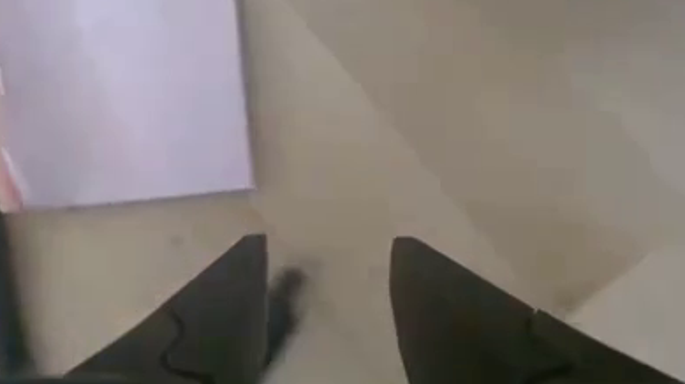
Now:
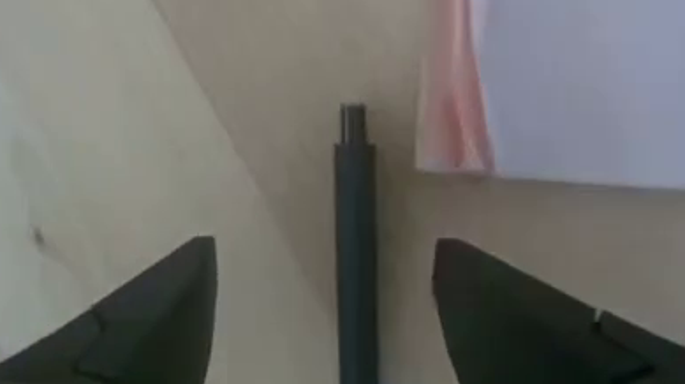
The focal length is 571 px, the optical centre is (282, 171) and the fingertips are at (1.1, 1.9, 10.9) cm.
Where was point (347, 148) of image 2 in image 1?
out of view
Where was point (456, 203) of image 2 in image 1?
[62, 233]
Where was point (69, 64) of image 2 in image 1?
out of view
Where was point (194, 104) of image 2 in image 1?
out of view
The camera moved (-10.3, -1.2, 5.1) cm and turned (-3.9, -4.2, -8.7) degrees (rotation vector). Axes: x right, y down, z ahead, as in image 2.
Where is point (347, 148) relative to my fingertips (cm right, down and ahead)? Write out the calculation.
In image 1: out of view, so can't triangulate
Estimated depth ≈ 14.1 cm
Right of the camera = (x - centre x) · depth / focal length = (347 - 282) · 14.1 / 571 = 1.6 cm
Down from the camera = (y - centre y) · depth / focal length = (148 - 171) · 14.1 / 571 = -0.6 cm
From the fingertips = (right, down, depth) - fingertips = (1.6, -0.6, 14.1) - (1.1, 1.9, 10.9) = (0.5, -2.5, 3.2) cm
Would closing now pinch that exact spot? no
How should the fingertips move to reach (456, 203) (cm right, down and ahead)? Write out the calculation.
In image 1: (62, 233)
Lens distortion: small
Without the rotation = (62, 233) rotated by (3.9, 4.2, 8.7) degrees = (106, 163)
Shift in x = 106 - 456 = -350 px
Pixels from centre = 106 - 282 = -176 px
Depth = (focal length · move right - pixels from centre · move ahead) / shift = (571 · (-10.3) - (-176) · 5.1) / (-350) = (-5881.3 - (-897.6)) / (-350) = -4983.7 / (-350) = 14.2 cm
Right of the camera = (x - centre x) · depth / focal length = (456 - 282) · 14.2 / 571 = 4.3 cm
Down from the camera = (y - centre y) · depth / focal length = (203 - 171) · 14.2 / 571 = 0.8 cm
From the fingertips = (right, down, depth) - fingertips = (4.3, 0.8, 14.2) - (1.1, 1.9, 10.9) = (3.2, -1.1, 3.3) cm
Would closing now pinch that exact spot? no
